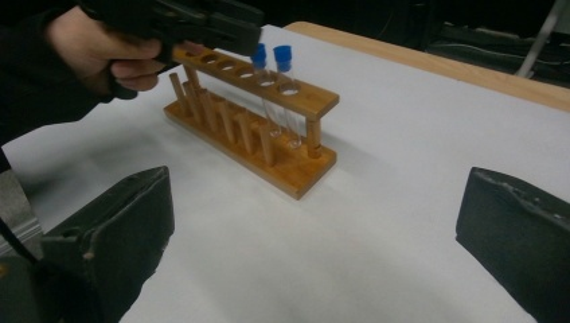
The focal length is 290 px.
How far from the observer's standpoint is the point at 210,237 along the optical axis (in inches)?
10.52

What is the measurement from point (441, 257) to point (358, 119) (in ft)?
0.633

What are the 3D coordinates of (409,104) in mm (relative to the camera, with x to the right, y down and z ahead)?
(166, -76, 384)

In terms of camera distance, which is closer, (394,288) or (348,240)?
(394,288)

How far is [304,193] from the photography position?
0.956 ft

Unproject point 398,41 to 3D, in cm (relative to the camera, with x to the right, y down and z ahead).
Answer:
(59.9, -63.1, 151.7)

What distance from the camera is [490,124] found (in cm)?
34.2

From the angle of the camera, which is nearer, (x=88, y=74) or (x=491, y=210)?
(x=491, y=210)

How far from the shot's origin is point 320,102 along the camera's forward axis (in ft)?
0.837

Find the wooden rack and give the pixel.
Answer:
(252, 137)

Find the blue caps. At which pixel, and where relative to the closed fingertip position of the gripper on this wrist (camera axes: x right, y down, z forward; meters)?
[284,54], offset (-0.009, -0.102, 0.142)

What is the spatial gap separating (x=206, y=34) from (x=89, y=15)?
0.081m

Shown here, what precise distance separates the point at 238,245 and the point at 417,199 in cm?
17.2

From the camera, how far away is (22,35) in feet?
0.757

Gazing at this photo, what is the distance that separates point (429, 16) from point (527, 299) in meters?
1.702

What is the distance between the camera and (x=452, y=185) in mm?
285

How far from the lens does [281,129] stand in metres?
0.344

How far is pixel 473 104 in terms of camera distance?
37.1cm

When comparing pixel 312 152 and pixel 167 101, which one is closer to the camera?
pixel 312 152
